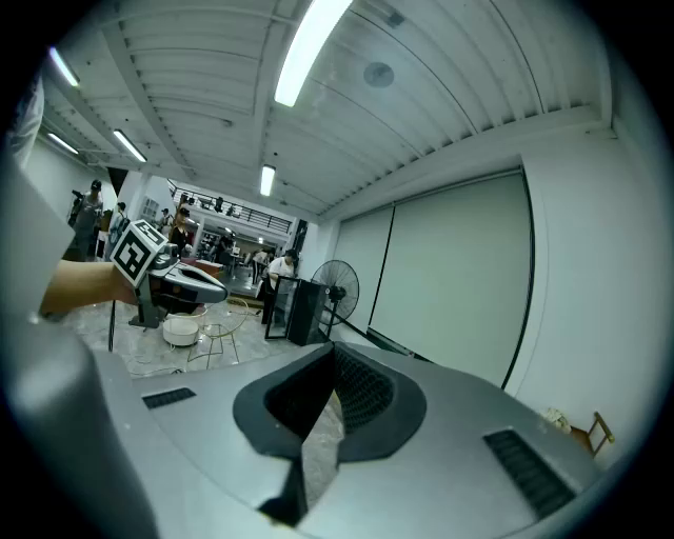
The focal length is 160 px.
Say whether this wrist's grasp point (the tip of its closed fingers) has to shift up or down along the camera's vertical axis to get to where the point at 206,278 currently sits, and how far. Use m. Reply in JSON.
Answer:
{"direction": "up", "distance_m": 0.033}

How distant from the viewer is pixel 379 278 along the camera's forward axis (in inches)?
89.25

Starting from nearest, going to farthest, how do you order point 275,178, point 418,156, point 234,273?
point 418,156, point 275,178, point 234,273

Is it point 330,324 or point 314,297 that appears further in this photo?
point 314,297

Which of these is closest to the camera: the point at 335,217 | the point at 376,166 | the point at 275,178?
the point at 376,166

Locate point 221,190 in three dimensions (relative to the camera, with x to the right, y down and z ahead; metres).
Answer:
(-2.997, -2.014, 3.360)

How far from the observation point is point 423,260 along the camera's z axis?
1697 mm

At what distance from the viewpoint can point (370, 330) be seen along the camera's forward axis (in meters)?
2.19

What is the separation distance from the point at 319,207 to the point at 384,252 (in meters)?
2.46

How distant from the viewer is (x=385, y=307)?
6.660ft

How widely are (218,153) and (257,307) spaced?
3353 mm

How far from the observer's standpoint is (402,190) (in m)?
1.95

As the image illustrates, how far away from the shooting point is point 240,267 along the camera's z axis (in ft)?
15.82

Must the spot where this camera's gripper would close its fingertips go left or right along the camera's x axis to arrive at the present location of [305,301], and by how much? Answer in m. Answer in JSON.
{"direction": "left", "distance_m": 0.476}

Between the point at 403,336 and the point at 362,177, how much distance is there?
238.1cm

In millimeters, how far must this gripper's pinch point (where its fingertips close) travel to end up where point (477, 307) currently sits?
1599

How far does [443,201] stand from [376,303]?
1583 millimetres

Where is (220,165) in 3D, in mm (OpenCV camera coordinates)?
(-2407, -2103, 2518)

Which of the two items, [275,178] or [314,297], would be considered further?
[275,178]

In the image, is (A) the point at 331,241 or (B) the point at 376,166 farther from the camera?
(A) the point at 331,241

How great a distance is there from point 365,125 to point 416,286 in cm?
189.0

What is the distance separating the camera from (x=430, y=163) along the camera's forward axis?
149.8 cm

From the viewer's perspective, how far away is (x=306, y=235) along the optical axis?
16.591 feet

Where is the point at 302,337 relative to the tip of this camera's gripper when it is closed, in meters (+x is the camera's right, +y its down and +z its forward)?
(-0.535, 1.046, 2.248)

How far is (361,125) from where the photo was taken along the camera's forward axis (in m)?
1.39

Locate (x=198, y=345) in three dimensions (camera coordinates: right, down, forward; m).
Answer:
(-1.679, 0.949, 1.449)

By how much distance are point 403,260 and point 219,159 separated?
3716 millimetres
